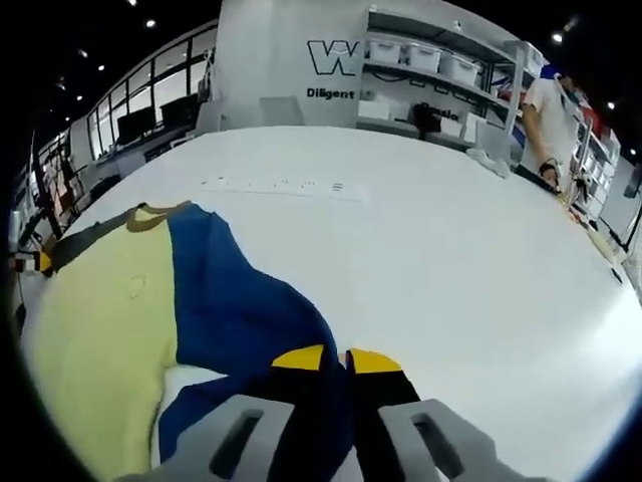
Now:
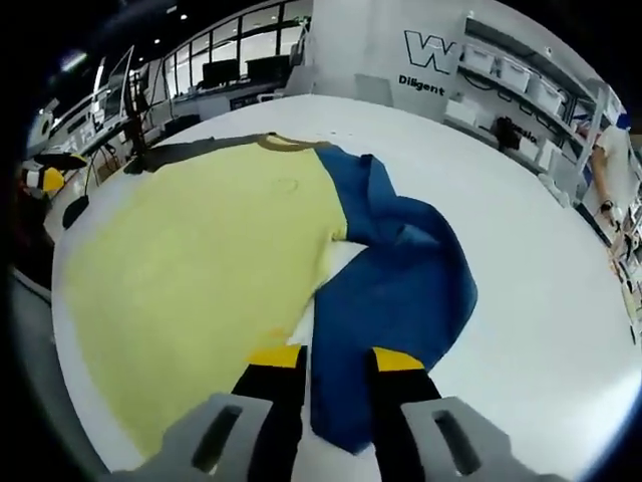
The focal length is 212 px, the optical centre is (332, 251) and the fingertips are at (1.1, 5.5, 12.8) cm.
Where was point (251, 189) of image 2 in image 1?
[109, 298]
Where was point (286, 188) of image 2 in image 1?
[135, 290]
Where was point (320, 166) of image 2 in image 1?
[169, 245]
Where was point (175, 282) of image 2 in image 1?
out of view
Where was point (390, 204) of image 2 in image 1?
[231, 287]
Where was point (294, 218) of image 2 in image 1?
[135, 337]
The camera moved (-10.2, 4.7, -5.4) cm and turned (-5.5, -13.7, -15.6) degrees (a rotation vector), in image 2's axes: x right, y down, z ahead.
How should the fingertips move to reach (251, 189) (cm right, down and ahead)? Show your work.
In image 1: (109, 298)
Lens distortion: too large to triangulate
Depth by eye ≈ 22.4 cm
Right of the camera ≈ -9.3 cm
Down from the camera ≈ -7.2 cm
From the fingertips = (right, down, depth) - fingertips = (-9.3, -7.2, 22.4) - (1.1, 5.5, 12.8) = (-10.4, -12.7, 9.6) cm
Would closing now pinch that exact spot? no
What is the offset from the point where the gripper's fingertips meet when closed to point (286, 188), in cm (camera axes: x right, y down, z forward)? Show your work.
In image 1: (135, 290)
Lens distortion: too large to triangulate
Depth by eye ≈ 22.7 cm
Right of the camera ≈ -5.2 cm
Down from the camera ≈ -7.1 cm
From the fingertips = (right, down, depth) - fingertips = (-5.2, -7.1, 22.7) - (1.1, 5.5, 12.8) = (-6.3, -12.6, 9.9) cm
Would closing now pinch that exact spot? no
